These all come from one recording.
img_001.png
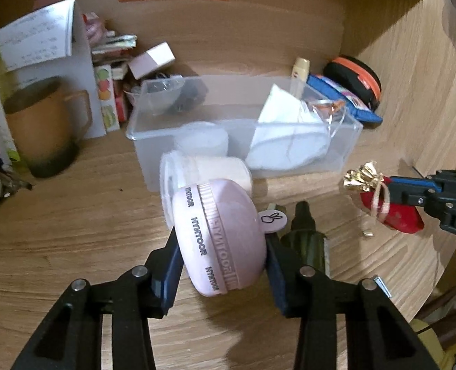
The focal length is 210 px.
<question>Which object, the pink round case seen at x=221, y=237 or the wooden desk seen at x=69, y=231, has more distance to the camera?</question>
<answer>the wooden desk</answer>
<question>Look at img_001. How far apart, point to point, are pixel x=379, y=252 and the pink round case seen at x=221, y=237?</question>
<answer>0.20 m</answer>
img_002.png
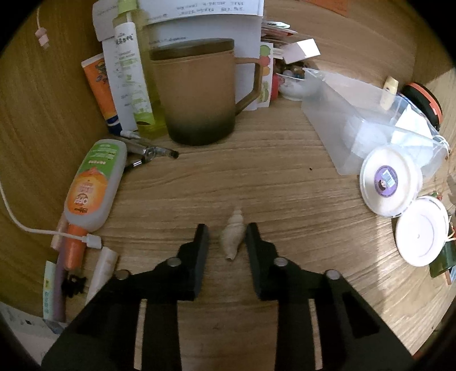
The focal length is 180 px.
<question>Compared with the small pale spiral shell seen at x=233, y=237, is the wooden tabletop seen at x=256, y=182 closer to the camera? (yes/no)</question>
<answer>no</answer>
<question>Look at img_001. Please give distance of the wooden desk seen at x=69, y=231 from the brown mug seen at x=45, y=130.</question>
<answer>0.12 m</answer>
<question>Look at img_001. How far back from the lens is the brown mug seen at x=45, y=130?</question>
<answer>0.18 m</answer>
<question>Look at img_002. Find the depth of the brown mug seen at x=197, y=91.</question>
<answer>0.15 m</answer>
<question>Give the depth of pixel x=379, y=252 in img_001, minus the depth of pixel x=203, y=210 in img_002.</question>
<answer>0.03 m</answer>
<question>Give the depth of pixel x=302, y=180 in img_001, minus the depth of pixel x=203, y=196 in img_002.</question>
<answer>0.10 m</answer>
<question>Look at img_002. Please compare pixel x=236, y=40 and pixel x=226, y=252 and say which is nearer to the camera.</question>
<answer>pixel x=226, y=252</answer>
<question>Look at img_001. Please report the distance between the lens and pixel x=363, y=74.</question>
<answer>0.34 m</answer>
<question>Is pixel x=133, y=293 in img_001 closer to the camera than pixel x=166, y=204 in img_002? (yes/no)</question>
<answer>yes</answer>
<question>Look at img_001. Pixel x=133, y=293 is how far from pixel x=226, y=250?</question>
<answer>0.04 m</answer>
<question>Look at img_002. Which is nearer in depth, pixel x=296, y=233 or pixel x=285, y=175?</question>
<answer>pixel x=296, y=233</answer>
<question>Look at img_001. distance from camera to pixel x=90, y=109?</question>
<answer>0.23 m</answer>
